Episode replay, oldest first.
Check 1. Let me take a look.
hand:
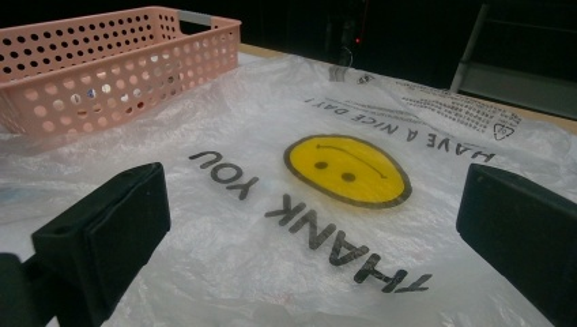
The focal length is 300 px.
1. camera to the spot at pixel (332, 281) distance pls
Looks like 18.2 cm.
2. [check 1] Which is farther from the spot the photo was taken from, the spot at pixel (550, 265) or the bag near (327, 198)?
Looks like the bag near (327, 198).
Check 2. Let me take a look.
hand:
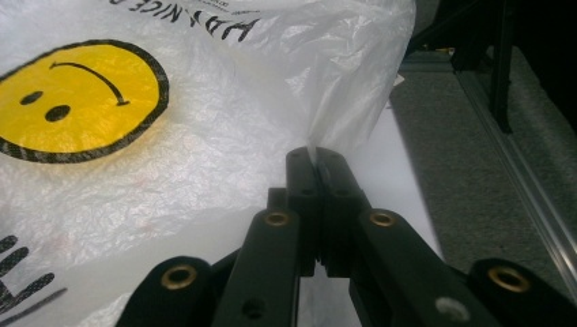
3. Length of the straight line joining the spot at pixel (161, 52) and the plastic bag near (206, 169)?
About 10.3 cm.
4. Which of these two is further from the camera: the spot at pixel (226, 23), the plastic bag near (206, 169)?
The spot at pixel (226, 23) is more distant.
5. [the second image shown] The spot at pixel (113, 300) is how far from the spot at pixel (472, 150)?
The distance is about 117.0 cm.
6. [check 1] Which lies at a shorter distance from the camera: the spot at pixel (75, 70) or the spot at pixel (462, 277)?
The spot at pixel (462, 277) is nearer.
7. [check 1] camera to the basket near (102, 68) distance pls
Maybe 28.3 cm.
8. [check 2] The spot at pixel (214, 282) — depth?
Roughly 6.0 cm from the viewpoint.
